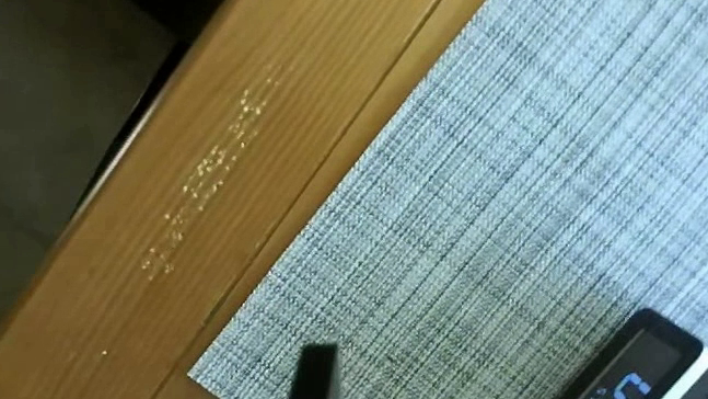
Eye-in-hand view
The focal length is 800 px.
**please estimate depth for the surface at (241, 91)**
approx. 404 mm

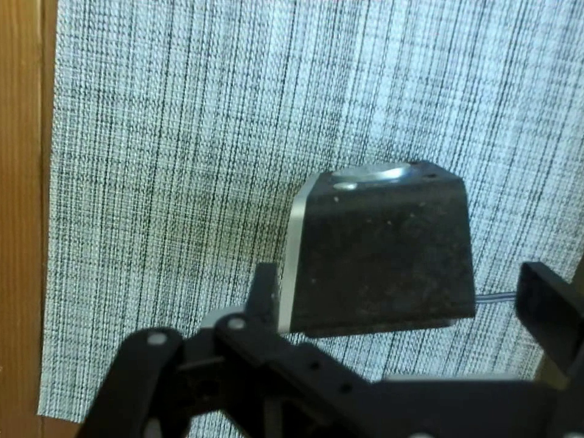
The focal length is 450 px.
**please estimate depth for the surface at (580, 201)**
approx. 256 mm

